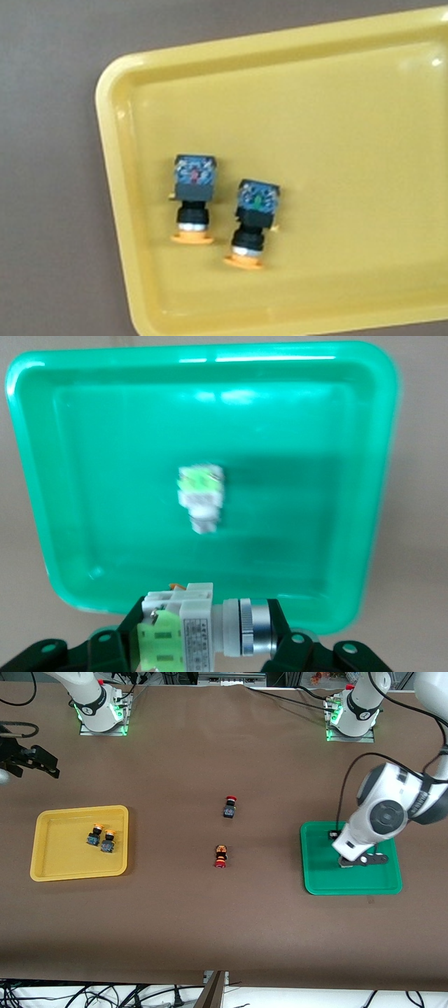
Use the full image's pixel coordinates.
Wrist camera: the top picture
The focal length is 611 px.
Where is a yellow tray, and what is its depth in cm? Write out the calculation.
Pixel: (438, 174)
Edge pixels: (289, 29), (332, 331)
Span in the image = sqrt((332 - 289)^2 + (331 - 29)^2) = 305 px
Physical span: about 26.6 cm
Distance = focal length * physical span / span in the image = 611 * 26.6 / 305 = 53.3 cm
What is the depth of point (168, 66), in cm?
51.5
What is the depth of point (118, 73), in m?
0.512
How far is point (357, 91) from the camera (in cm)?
53.4
